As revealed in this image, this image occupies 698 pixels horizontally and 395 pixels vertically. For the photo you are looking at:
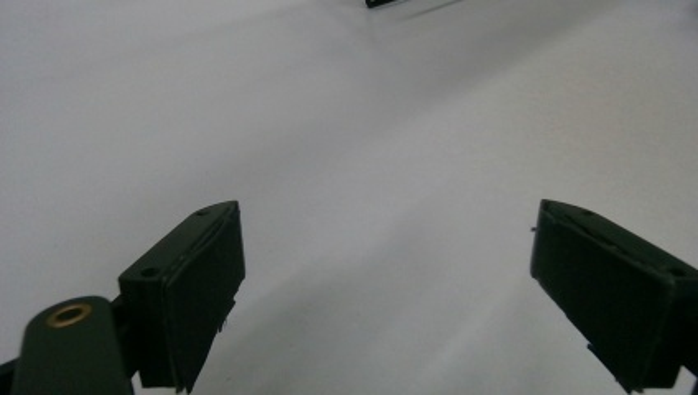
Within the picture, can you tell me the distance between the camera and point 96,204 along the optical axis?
14.5 cm

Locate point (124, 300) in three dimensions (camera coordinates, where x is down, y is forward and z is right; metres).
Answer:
(0.018, 0.062, -0.039)

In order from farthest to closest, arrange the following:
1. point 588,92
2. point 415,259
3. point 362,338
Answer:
point 588,92 → point 415,259 → point 362,338

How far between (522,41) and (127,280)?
286 millimetres

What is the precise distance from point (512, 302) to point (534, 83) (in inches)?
6.13

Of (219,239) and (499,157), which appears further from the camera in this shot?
(499,157)

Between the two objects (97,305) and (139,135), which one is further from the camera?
(139,135)

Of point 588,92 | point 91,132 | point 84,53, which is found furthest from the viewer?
point 588,92

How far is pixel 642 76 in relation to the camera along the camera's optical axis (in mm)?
247

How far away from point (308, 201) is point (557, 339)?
111mm

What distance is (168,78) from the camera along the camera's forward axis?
0.639ft

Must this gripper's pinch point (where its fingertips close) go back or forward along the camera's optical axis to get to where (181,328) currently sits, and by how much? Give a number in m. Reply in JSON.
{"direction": "back", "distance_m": 0.048}

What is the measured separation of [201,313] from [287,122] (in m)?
0.128

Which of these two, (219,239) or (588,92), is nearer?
(219,239)

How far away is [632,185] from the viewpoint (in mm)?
184

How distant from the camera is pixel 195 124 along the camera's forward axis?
6.96 inches

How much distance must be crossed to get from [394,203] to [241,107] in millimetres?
95

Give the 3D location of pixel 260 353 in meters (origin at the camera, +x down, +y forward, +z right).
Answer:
(0.052, 0.119, -0.030)

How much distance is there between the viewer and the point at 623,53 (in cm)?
26.4

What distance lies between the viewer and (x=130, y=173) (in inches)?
6.12

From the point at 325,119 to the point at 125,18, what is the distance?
15.1cm

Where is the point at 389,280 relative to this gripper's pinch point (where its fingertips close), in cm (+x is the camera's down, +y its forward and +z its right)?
(2.5, 2.5, 0.6)

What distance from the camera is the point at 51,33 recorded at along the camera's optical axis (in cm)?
20.7

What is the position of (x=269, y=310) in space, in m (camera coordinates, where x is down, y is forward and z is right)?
(0.040, 0.128, -0.029)

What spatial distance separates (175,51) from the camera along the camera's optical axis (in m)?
0.209

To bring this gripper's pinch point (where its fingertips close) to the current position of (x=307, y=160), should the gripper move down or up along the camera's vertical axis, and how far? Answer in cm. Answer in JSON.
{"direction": "up", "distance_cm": 2.5}

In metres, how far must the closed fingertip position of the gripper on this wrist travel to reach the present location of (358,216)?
0.042
